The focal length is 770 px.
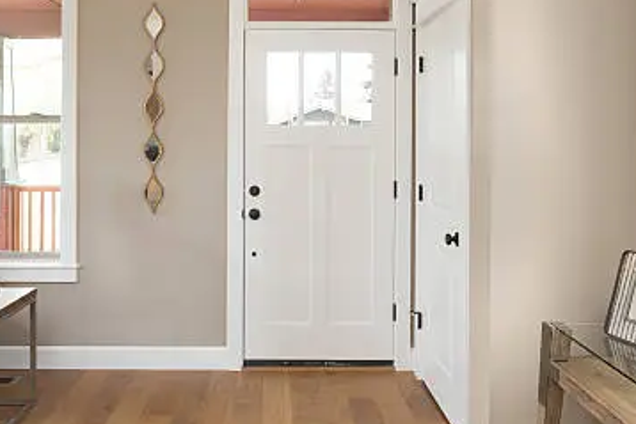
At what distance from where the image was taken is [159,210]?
14.5 ft

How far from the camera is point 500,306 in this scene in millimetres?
3010

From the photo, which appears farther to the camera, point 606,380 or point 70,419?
point 70,419

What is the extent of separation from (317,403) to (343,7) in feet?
7.35

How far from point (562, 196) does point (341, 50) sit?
73.6 inches

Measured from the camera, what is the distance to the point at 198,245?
14.6 feet

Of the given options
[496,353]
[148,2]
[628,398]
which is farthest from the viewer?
[148,2]

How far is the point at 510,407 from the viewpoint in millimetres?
3046

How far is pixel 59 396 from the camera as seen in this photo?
3.97 meters

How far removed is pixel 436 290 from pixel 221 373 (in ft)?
4.39

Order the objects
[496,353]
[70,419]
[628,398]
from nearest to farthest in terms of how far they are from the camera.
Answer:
[628,398] < [496,353] < [70,419]

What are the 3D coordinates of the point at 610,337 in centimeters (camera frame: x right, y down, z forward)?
(92, 40, 255)

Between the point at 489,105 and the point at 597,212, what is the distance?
1.88ft

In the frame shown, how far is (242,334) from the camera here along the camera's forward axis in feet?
14.7

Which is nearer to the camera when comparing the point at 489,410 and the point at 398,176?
the point at 489,410

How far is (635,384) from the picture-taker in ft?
7.18

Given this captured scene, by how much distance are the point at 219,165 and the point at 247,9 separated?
919 mm

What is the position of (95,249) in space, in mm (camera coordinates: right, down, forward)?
(-1284, 215, 4397)

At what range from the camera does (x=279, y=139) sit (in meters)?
4.45

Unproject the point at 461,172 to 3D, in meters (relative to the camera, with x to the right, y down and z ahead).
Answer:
(0.63, -0.17, 3.45)

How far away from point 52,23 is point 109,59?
0.47 meters

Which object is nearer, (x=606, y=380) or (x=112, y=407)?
(x=606, y=380)

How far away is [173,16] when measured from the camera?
14.2 ft
